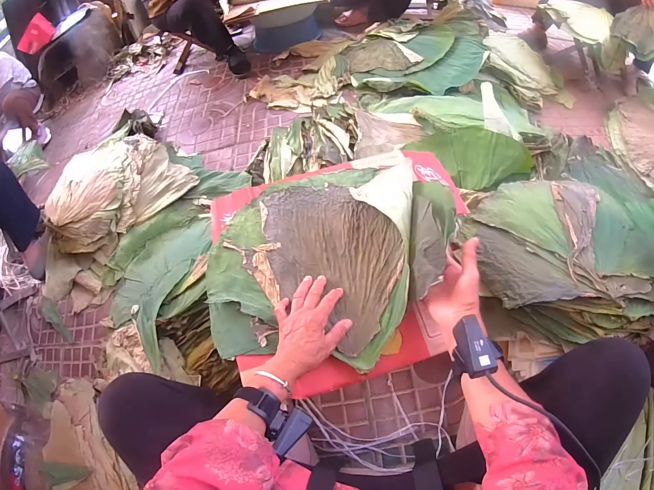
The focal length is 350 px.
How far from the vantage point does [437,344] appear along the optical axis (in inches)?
19.58

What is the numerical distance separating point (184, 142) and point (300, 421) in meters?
1.061

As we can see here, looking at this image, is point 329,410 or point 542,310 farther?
point 329,410

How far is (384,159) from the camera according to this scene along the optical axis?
665mm

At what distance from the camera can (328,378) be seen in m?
0.476

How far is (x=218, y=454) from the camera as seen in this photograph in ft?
0.989

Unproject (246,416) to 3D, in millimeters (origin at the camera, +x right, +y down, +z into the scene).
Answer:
(-98, 197, 362)

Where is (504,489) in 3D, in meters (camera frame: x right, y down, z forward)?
(0.161, 0.230, 0.235)

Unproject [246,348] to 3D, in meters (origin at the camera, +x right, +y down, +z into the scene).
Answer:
(-0.125, 0.155, 0.507)

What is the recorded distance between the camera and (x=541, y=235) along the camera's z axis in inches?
20.03

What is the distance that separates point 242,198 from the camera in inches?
25.45

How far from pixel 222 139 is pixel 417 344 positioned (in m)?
0.945

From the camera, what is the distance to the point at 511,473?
249 millimetres

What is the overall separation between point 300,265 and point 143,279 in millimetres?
531

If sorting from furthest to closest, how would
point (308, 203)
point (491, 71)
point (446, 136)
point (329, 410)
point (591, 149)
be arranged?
point (491, 71), point (591, 149), point (446, 136), point (329, 410), point (308, 203)

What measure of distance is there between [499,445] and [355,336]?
0.260 metres

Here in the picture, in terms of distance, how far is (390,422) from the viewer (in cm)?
64.4

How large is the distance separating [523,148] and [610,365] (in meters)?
0.554

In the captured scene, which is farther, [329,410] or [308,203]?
[329,410]

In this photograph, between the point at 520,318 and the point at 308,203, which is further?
the point at 308,203

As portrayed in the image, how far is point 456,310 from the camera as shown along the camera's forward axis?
0.430m

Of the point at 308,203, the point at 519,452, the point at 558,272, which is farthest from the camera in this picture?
the point at 308,203

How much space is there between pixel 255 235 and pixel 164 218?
1.646 ft
